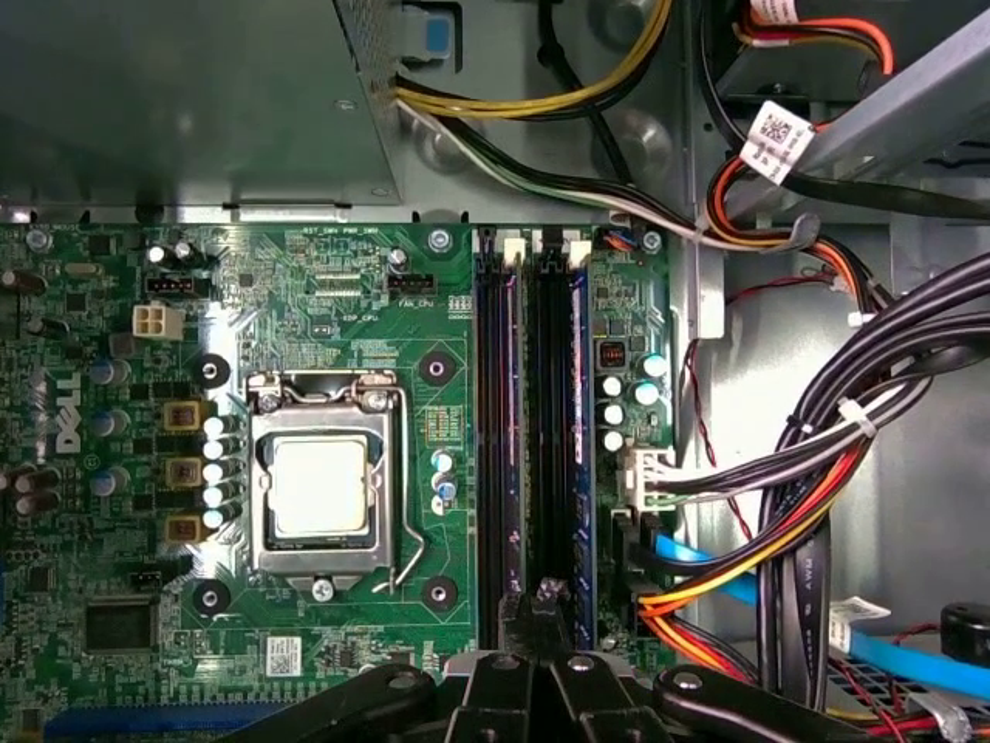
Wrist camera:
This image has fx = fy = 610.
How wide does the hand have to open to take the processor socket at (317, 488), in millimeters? I'd estimate 46mm.
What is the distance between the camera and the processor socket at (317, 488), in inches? About 7.8in.
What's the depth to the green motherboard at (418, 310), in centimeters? 20.8cm from the camera.
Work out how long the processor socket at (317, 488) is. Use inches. About 2.7in.
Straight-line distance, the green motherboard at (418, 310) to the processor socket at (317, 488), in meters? 0.067m or so.
